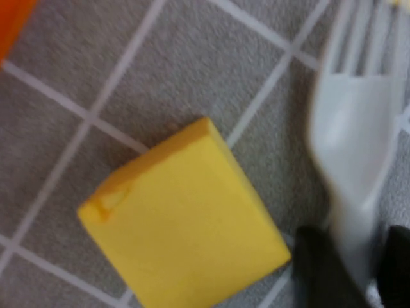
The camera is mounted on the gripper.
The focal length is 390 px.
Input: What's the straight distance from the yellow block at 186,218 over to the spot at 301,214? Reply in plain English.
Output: Around 5.0 cm.
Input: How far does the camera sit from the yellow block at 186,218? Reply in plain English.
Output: Around 8.5 cm.
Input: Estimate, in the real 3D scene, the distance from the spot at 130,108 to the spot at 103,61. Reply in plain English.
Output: About 1.5 cm, straight-line.
